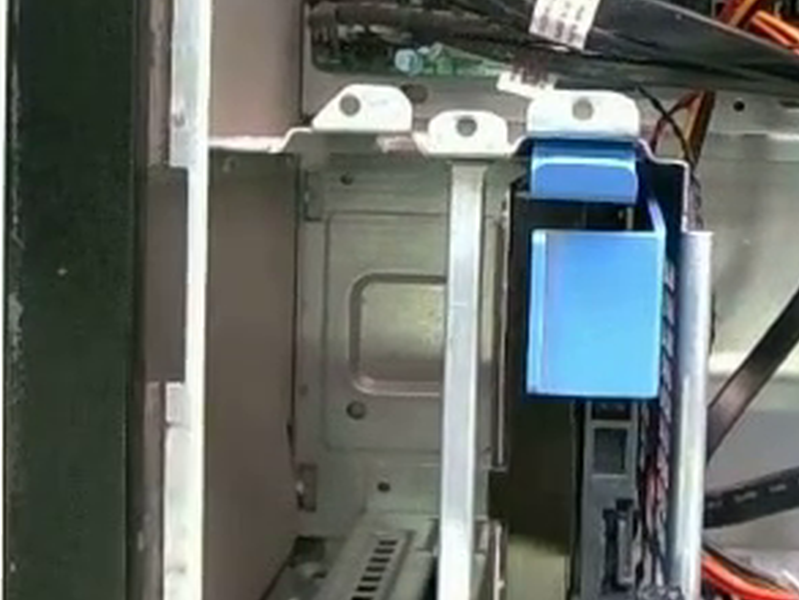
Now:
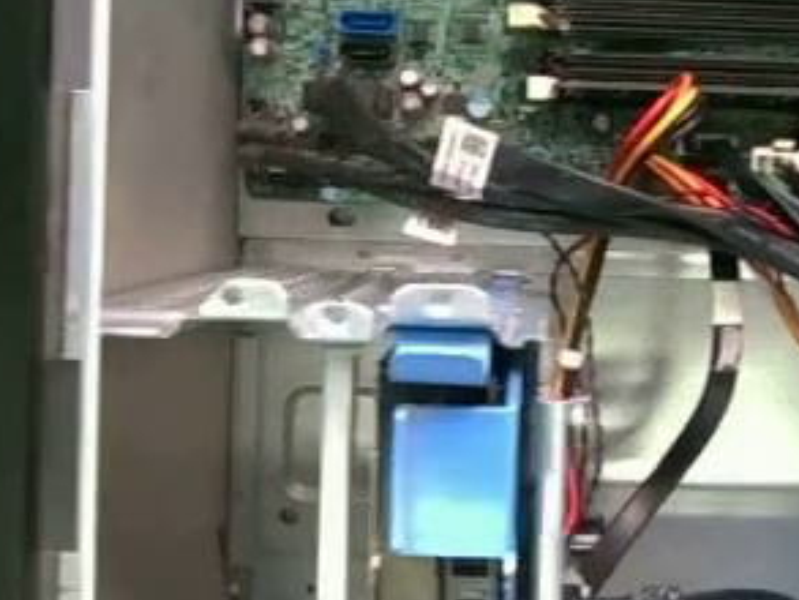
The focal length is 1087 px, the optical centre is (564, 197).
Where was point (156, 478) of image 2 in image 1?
[232, 352]
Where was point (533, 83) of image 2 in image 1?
out of view
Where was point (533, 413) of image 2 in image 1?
[678, 242]
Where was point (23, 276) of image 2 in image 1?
[126, 69]
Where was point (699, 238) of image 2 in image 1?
out of view
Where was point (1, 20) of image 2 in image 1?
out of view
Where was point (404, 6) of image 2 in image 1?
out of view
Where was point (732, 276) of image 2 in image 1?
out of view
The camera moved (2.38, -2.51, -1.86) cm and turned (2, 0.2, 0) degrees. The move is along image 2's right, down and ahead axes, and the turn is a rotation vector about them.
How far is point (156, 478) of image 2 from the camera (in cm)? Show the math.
Match in image 1: (232, 352)
Lens distortion: small
With the camera's turn undone = (232, 352) rotated by (-2, -0.2, 0) degrees = (226, 391)
Shift in y = 391 - 478 = -87 px
Pixels from centre = 391 - 197 = 194 px
Depth = (focal length × move down - pixels from centre × move ahead) / shift = (1087 × (-2.51) - 194 × (-1.86)) / (-87) = (-2728.37 - (-360.84)) / (-87) = -2367.53 / (-87) = 27.2 cm
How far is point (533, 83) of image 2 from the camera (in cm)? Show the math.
Match in image 1: out of view, so can't triangulate
Estimated depth ≈ 30.4 cm
